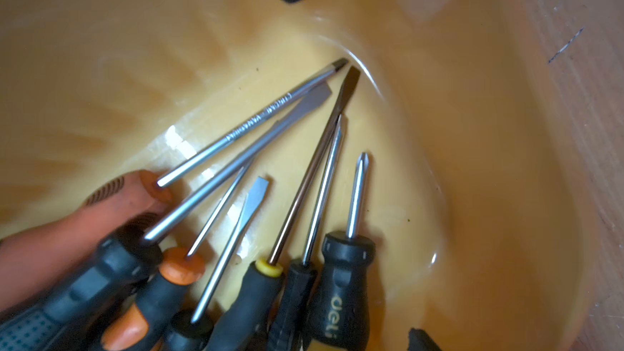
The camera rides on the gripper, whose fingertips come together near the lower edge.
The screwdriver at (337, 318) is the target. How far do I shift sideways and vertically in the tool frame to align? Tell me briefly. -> Go 0.1 cm to the left and 2.1 cm down.
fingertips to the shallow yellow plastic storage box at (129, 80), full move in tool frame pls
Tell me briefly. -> 10.0 cm to the left, 8.8 cm up and 6.4 cm forward.
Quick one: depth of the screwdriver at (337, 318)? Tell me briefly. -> I'd estimate 13.2 cm.
